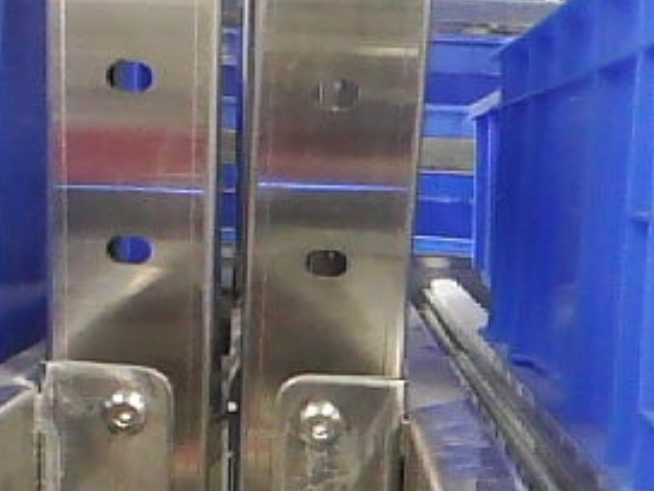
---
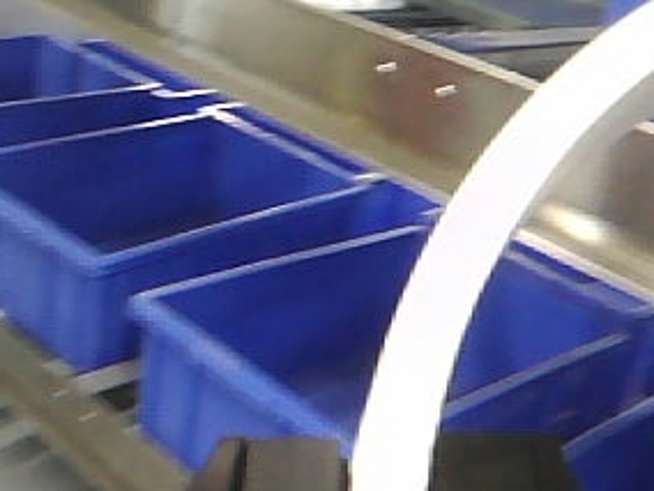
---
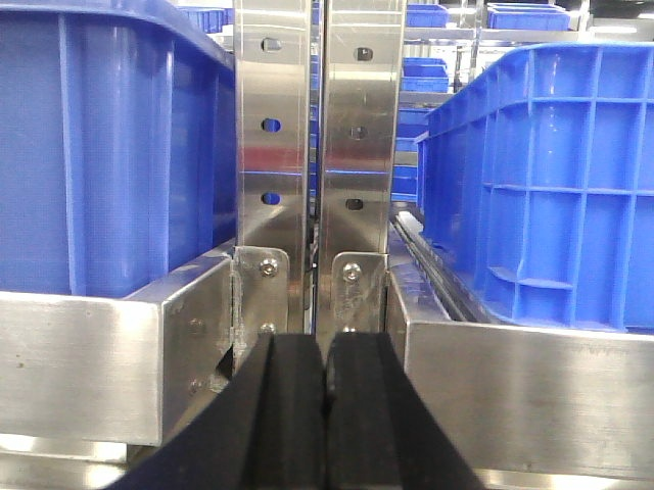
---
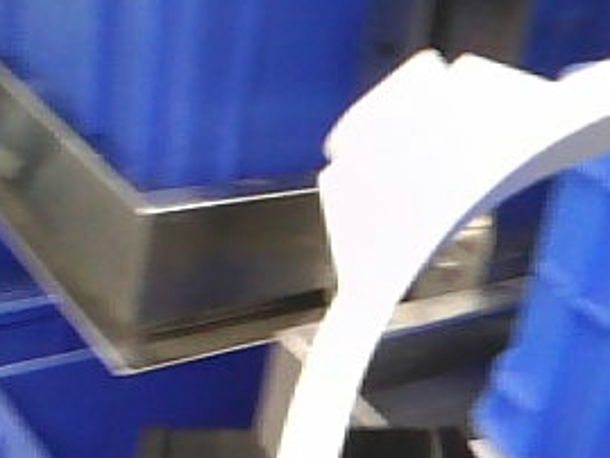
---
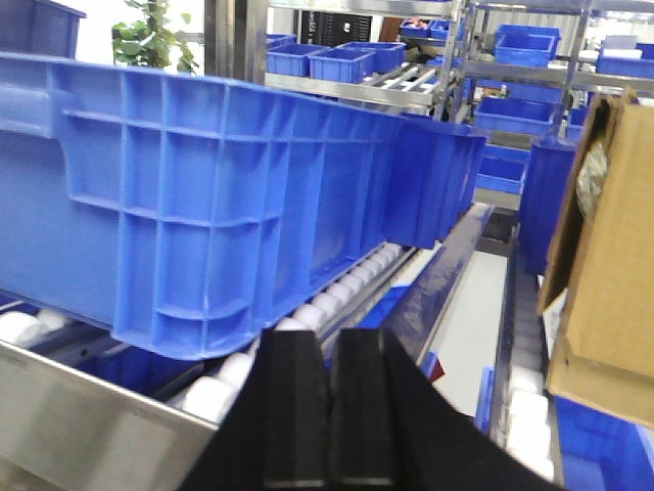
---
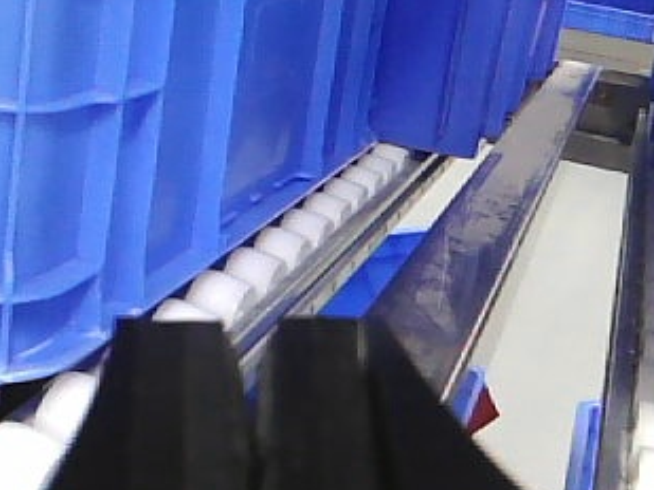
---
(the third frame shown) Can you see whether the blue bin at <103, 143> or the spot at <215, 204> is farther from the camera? the spot at <215, 204>
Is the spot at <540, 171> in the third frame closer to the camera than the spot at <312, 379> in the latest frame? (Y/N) N
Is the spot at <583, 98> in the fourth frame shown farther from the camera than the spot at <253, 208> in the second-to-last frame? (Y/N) N
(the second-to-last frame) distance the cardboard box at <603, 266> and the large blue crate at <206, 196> 24.6 centimetres
